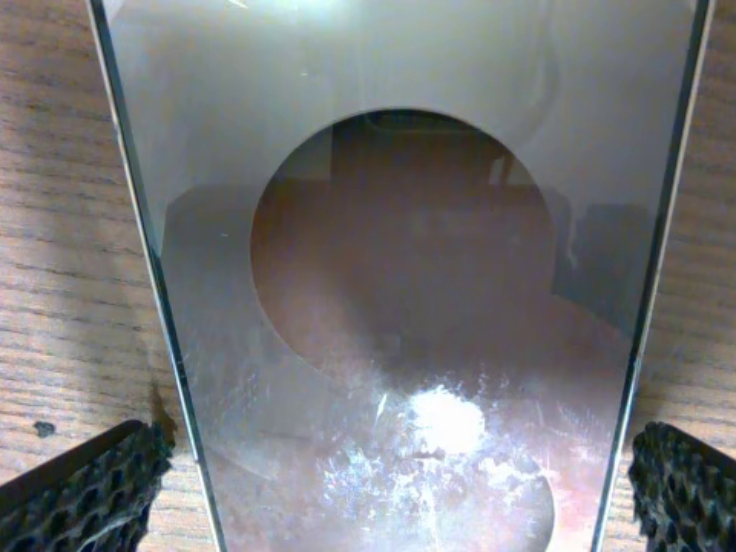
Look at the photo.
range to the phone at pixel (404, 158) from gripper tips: 56 millimeters
